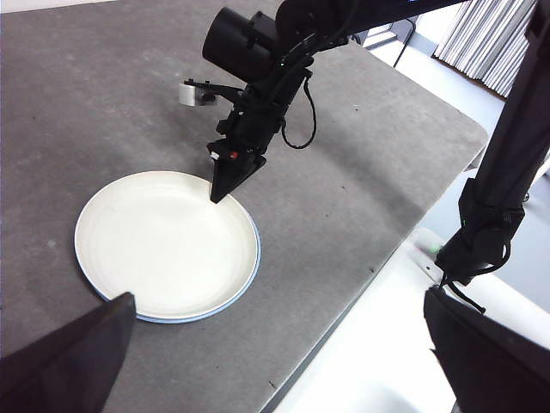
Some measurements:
the white plate seen at column 163, row 245 camera depth: 47.7 centimeters
pixel column 110, row 343 depth from viewpoint: 10.6 centimeters
closer to camera (pixel column 466, row 315 vs pixel column 268, row 120): pixel column 466, row 315
the black arm mount seen at column 499, row 198 camera distance: 49.1 centimeters
